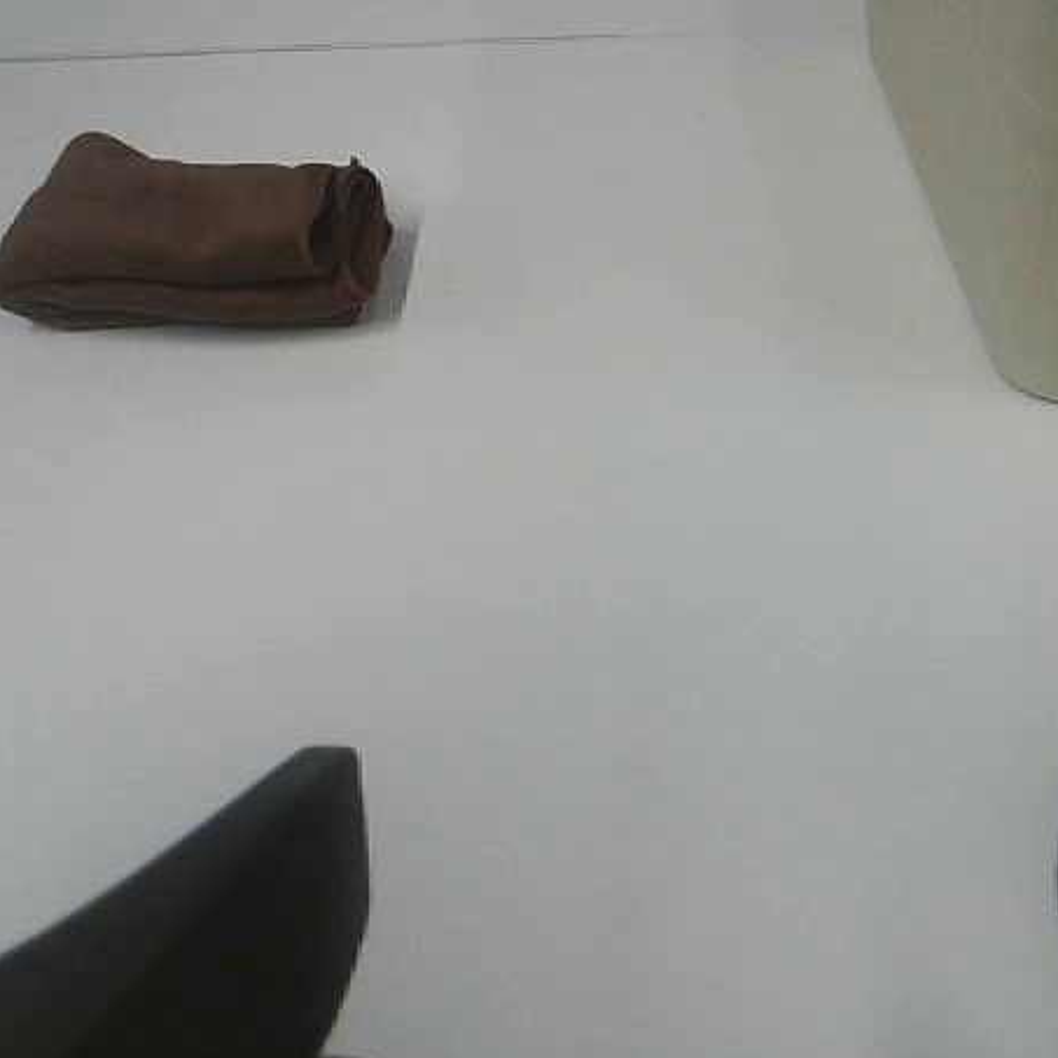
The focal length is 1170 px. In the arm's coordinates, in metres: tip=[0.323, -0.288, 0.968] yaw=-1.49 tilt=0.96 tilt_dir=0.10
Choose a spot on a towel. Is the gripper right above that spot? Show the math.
Towel: at (195, 234)
Where the gripper would land: below the picture
Error right in the picture ~ -0.207 m
Error up in the picture ~ 0.329 m
Picture right, in the arm's axes = (cos(yaw), sin(yaw)) = (cos(-1.49), sin(-1.49)) = (0.081, -0.997)
Picture up, in the arm's axes = (-sin(yaw), cos(yaw)) = (0.997, 0.081)
Move = error right * picture right + error up * picture up = -0.207 * (0.081, -0.997) + 0.329 * (0.997, 0.081) = (0.311, 0.233) m
Goal = tip + move = (0.323, -0.288) + (0.311, 0.233) = (0.634, -0.055) m
Distance to move = sqrt(0.311**2 + 0.233**2) = 0.389 m
Lined up (within 0.02 m)? 0.389 >= 0.02, so no
